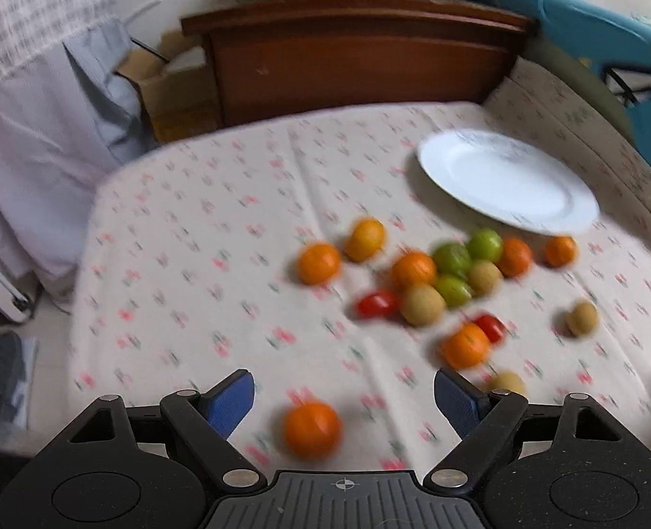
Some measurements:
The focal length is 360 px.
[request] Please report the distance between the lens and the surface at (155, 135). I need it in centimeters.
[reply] 57.3 centimeters
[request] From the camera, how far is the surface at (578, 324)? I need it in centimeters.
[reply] 20.9 centimeters
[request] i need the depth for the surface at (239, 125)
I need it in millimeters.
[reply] 468 millimeters
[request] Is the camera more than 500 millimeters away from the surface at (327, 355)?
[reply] no
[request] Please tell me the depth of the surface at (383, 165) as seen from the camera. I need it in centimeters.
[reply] 36.5 centimeters
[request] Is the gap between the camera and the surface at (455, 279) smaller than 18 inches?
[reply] yes
